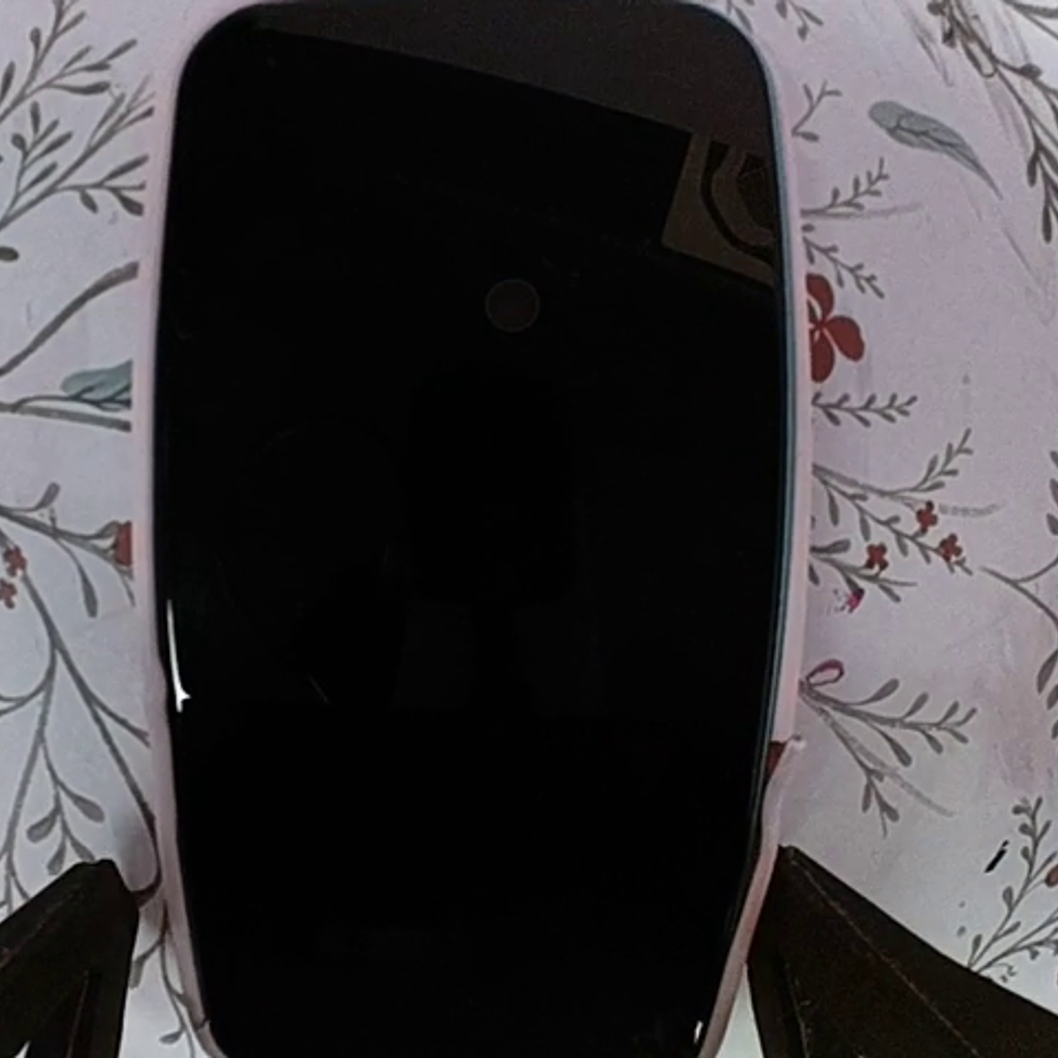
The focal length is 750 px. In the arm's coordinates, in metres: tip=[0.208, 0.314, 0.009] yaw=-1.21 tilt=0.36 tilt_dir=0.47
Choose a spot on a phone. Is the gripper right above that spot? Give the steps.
Phone: at (477, 391)
Where the gripper would land: (434, 910)
Offset right in the picture ≈ 0.006 m
Offset up in the picture ≈ 0.067 m
Picture right, in the arm's axes = (cos(yaw), sin(yaw)) = (cos(-1.21), sin(-1.21)) = (0.353, -0.936)
Picture up, in the arm's axes = (-sin(yaw), cos(yaw)) = (0.936, 0.353)
Move = offset right × picture right + offset up × picture up = 0.006 × (0.353, -0.936) + 0.067 × (0.936, 0.353) = (0.065, 0.018) m
Target = tip + move = (0.208, 0.314) + (0.065, 0.018) = (0.273, 0.332) m
Length of the move = √(0.065² + 0.018²) = 0.067 m
Lined up (within 0.02 m)? 0.067 ≥ 0.02, so no
